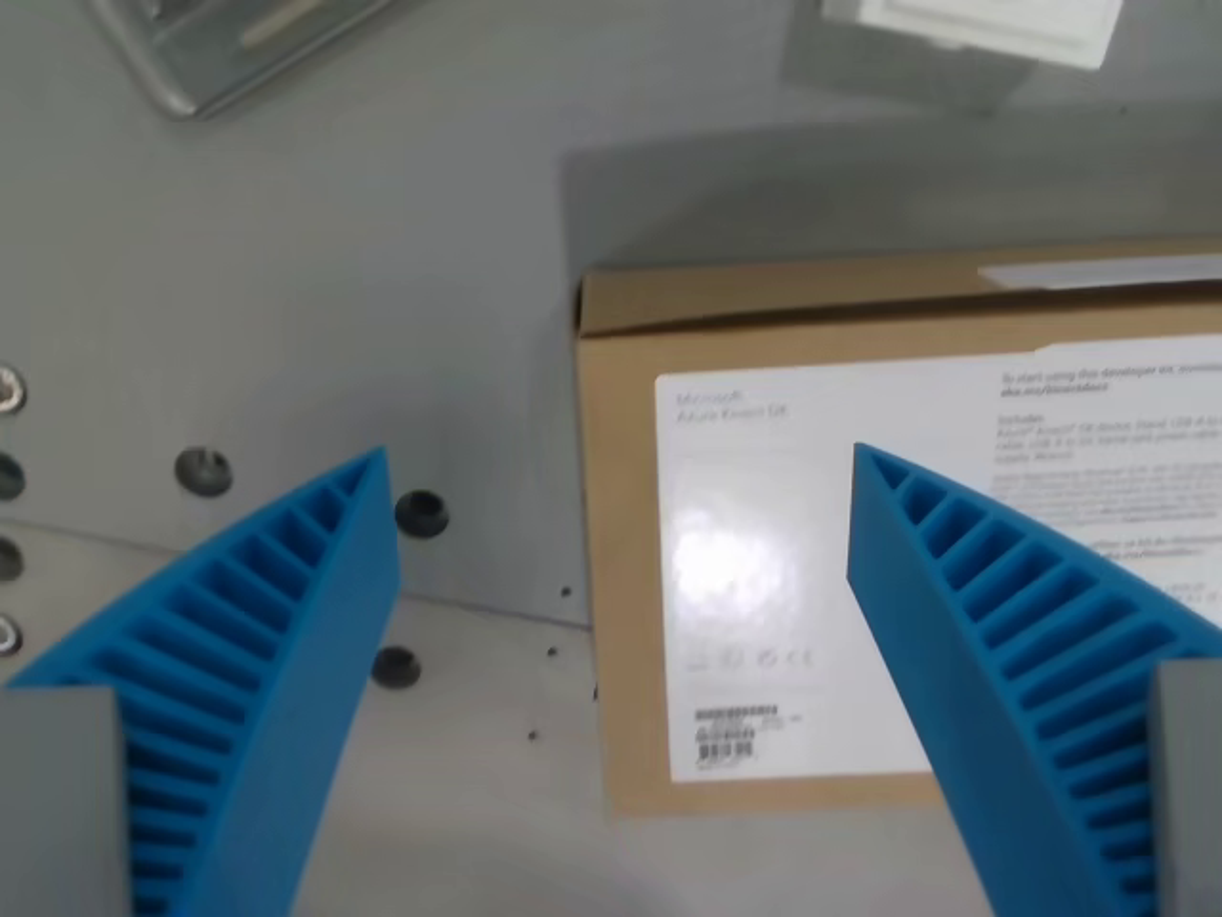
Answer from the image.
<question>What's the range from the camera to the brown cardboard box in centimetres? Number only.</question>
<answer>29.2</answer>
